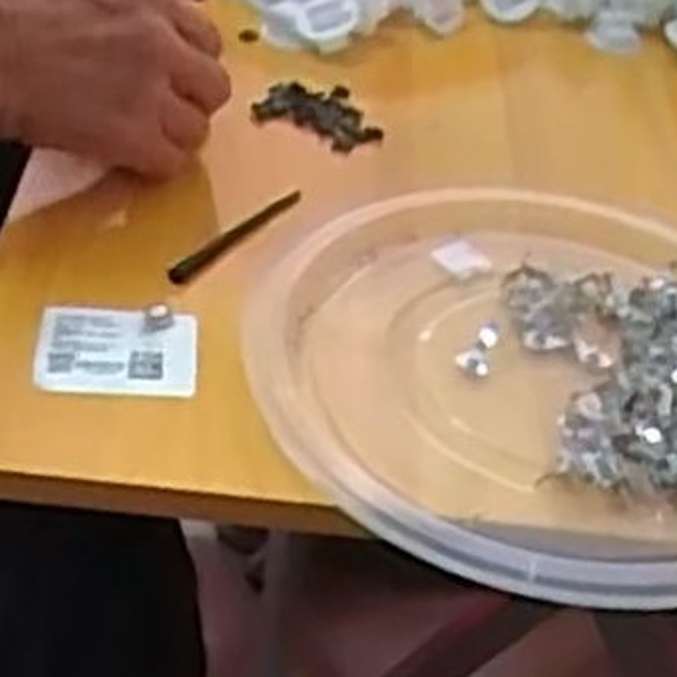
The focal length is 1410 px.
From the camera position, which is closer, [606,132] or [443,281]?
[443,281]

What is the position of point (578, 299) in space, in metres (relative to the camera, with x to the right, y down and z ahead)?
(0.098, -0.016, 0.575)

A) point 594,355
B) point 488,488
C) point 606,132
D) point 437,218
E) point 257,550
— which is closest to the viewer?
point 488,488

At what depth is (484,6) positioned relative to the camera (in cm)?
79.3

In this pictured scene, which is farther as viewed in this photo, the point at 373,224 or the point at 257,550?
the point at 257,550

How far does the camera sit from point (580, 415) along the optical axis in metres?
0.512

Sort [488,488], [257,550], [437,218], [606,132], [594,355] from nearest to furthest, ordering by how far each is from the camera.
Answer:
[488,488] → [594,355] → [437,218] → [606,132] → [257,550]

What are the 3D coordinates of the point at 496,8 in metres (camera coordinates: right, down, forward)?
(0.089, -0.186, 0.796)

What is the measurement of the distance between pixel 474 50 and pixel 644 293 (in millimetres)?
272

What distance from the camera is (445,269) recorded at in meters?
0.592

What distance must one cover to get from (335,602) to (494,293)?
0.527 metres

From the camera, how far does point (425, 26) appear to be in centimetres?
78.6

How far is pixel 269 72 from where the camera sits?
0.754 metres

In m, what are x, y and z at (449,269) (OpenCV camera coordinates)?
(0.046, -0.029, 0.592)

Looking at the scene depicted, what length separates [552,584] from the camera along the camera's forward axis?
0.447m

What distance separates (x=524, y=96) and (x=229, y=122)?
20.9 centimetres

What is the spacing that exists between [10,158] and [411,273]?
0.561 feet

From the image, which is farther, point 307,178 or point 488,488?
point 307,178

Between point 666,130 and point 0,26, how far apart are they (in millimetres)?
384

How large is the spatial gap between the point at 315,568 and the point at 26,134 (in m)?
0.578

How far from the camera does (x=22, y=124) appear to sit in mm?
560

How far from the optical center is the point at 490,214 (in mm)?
611

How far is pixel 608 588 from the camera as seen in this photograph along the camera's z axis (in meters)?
0.446
